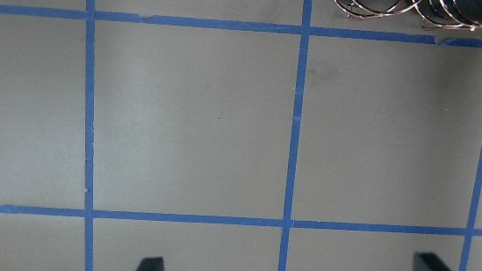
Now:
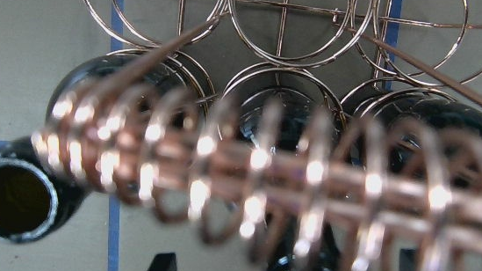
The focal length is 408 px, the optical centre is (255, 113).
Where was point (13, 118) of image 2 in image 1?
[227, 1]
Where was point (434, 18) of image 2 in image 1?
out of view
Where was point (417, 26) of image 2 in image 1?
out of view
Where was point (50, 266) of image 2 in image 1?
[246, 126]
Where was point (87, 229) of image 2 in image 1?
[278, 94]
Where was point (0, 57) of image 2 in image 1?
out of view
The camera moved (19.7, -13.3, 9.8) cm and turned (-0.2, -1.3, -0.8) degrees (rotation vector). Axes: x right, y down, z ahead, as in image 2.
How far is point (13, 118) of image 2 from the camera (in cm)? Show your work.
In image 1: (227, 1)
Lens distortion: small
With the camera's turn undone = (227, 1) rotated by (0.2, 1.3, 0.8) degrees = (238, -1)
Disparity in x = 238 - 13 = 225 px
Pixels from centre = 238 - 255 = -17 px
Depth = (focal length × move right - pixels from centre × move ahead) / disparity = (408 × 19.7 - (-17) × 9.8) / 225 = (8037.6 - (-166.6)) / 225 = 8204.2 / 225 = 36.5 cm
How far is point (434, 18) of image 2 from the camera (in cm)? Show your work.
In image 1: out of view, so can't triangulate
Depth ≈ 35.3 cm
